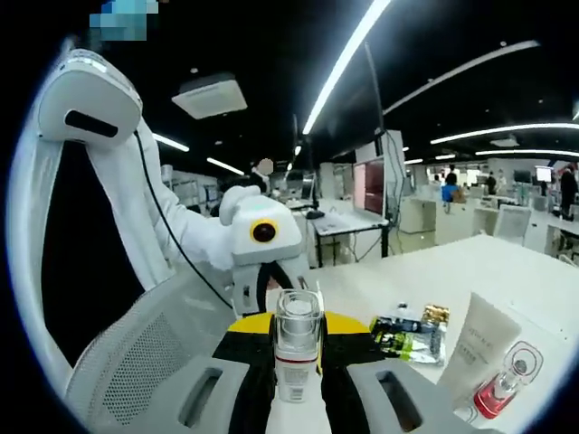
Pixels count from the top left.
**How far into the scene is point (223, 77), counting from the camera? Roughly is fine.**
174 cm

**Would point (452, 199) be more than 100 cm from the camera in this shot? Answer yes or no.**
yes

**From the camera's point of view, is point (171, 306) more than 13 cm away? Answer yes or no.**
yes

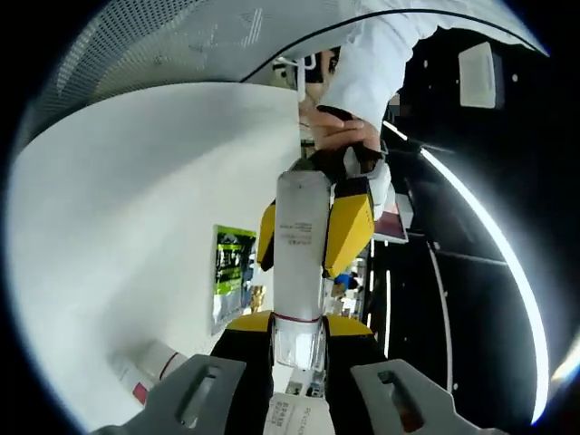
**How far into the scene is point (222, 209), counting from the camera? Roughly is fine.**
28 cm

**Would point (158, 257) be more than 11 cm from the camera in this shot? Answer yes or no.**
yes

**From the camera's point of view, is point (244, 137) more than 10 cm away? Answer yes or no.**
yes

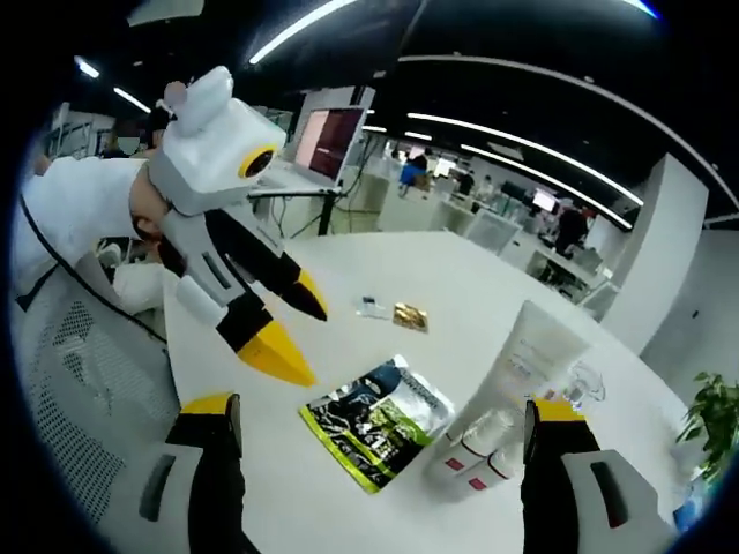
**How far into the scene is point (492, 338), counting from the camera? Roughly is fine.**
45 cm

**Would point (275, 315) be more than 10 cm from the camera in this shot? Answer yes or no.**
yes

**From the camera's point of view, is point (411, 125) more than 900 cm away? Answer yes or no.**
no

